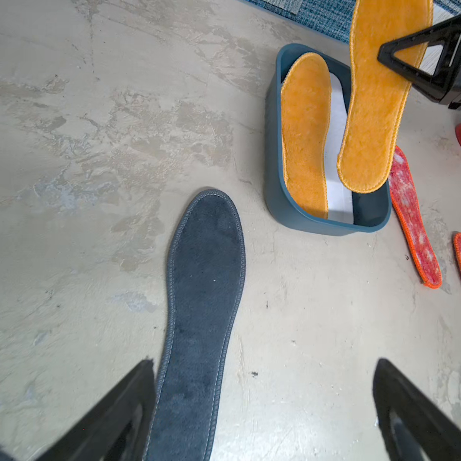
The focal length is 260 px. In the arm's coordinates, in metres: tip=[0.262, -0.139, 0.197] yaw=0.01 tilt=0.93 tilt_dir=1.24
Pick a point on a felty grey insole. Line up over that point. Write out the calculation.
Felty grey insole: at (207, 245)
Going straight down, the gripper lands at: (190, 349)
Gap right in the image ≈ 0.008 m
Gap up in the image ≈ 0.096 m
Image right, in the arm's axes = (cos(yaw), sin(yaw)) = (cos(0.01), sin(0.01)) = (1.000, 0.010)
Image up, in the arm's axes = (-sin(yaw), cos(yaw)) = (-0.010, 1.000)
Move = gap right × image right + gap up × image up = 0.008 × (1.000, 0.010) + 0.096 × (-0.010, 1.000) = (0.007, 0.096) m
Goal = tip + move = (0.262, -0.139) + (0.007, 0.096) = (0.269, -0.043) m
Length of the move = √(0.007² + 0.096²) = 0.096 m
Already lined up (within 0.02 m)? 0.096 ≥ 0.02, so no
